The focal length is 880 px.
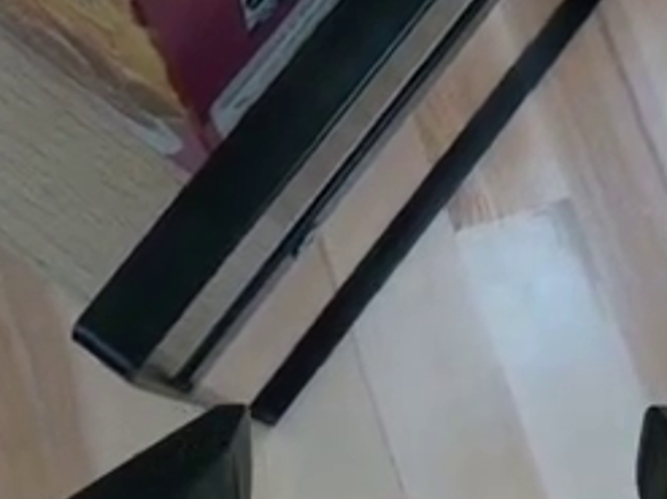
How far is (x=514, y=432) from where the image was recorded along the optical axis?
0.29 meters

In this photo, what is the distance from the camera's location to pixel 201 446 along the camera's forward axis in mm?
90

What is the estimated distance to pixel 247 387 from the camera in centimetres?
29.4

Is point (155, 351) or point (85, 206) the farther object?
point (85, 206)

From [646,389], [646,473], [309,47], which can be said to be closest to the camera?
[646,473]

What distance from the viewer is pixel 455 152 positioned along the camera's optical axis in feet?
1.03

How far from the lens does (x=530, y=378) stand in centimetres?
29.5

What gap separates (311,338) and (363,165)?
14.7 cm

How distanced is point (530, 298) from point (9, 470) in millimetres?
184

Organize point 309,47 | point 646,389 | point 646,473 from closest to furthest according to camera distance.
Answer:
1. point 646,473
2. point 309,47
3. point 646,389

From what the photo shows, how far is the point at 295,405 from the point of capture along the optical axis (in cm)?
29.4

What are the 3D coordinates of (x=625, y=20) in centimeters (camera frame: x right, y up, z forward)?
(10.8, 8.5, 32.6)

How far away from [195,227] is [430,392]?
0.19 m

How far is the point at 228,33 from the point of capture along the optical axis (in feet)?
0.39

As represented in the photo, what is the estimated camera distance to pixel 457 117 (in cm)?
31.9

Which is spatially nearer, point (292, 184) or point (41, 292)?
point (292, 184)

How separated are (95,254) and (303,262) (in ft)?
0.23

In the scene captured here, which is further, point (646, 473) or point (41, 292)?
point (41, 292)

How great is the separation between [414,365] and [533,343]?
42 mm

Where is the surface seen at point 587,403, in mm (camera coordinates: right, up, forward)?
(86, -52, 293)

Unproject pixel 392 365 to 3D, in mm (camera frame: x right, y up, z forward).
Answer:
(20, -40, 297)

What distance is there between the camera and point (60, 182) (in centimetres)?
31.1

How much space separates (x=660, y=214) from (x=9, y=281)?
22.7 centimetres
